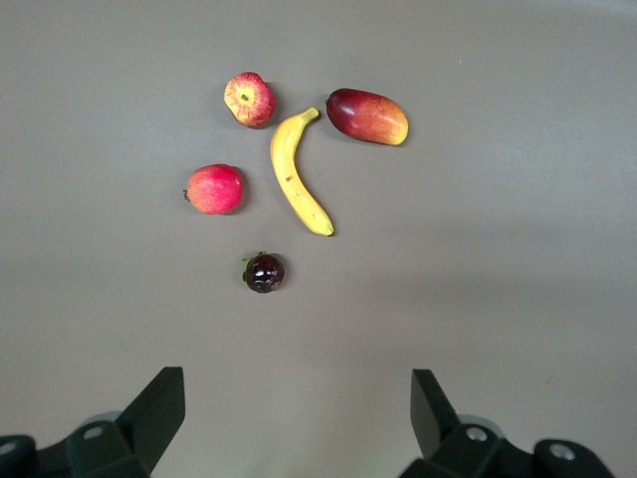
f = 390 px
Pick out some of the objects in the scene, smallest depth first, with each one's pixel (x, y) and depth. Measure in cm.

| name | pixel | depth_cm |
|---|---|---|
| red apple | [250, 100] | 52.4 |
| red apple | [361, 115] | 52.7 |
| red apple | [212, 189] | 54.1 |
| yellow banana | [286, 138] | 55.5 |

